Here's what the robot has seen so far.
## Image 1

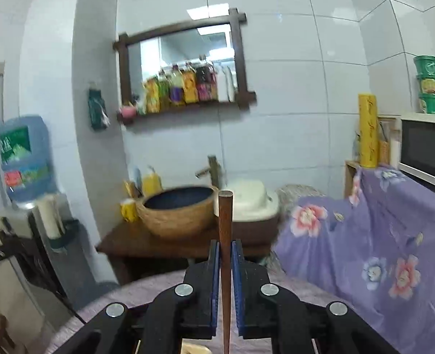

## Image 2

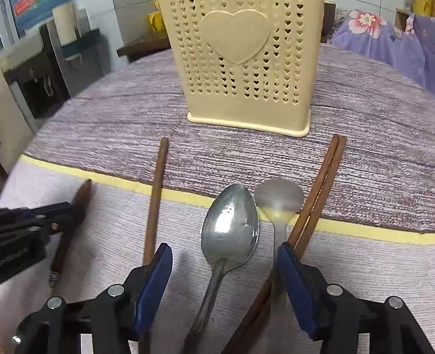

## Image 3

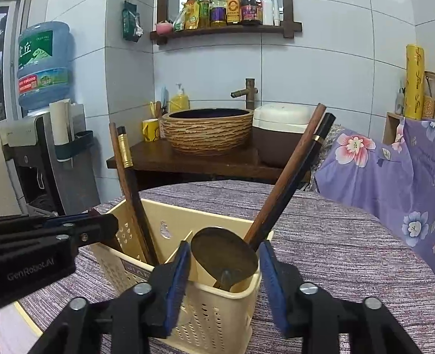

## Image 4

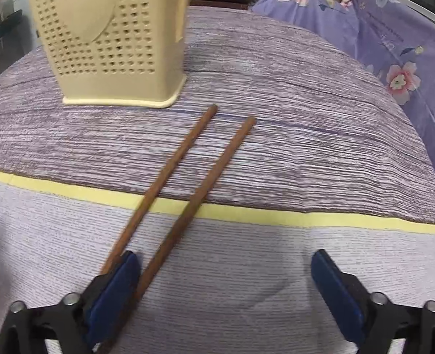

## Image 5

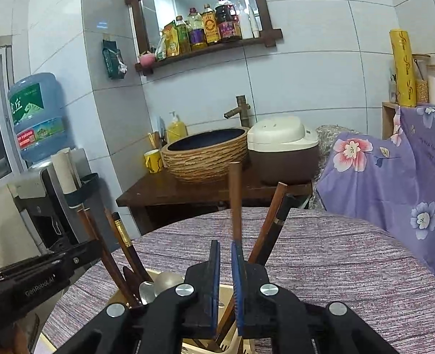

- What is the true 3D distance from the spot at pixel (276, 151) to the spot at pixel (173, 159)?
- 14.8 inches.
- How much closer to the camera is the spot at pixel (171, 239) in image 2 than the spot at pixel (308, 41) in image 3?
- 28.9 inches.
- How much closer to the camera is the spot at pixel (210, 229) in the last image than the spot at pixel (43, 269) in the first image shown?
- 7.5 inches.
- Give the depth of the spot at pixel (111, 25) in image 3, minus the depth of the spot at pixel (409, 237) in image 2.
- 23.6 inches.
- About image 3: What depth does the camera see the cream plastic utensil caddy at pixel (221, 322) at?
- 5.0 inches.
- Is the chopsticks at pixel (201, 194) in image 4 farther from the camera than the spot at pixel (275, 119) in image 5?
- No.
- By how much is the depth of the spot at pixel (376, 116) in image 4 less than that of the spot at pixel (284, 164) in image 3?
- 18.4 inches.
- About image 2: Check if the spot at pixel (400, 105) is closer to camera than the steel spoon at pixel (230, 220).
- No.
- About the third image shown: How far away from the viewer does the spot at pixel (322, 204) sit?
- 18.1 inches.
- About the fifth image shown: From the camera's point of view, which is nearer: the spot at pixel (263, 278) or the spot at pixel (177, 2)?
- The spot at pixel (263, 278).
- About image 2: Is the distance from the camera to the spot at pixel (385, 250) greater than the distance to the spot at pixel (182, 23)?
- No.
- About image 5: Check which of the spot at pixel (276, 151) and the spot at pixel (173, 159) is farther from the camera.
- The spot at pixel (173, 159).
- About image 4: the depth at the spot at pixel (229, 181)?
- 5.9 inches.
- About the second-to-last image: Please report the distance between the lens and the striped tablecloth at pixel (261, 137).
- 6.9 inches.
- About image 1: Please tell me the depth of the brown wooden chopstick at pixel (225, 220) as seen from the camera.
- 4.5 inches.
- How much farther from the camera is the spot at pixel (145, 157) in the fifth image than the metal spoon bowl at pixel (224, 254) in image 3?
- 39.4 inches.
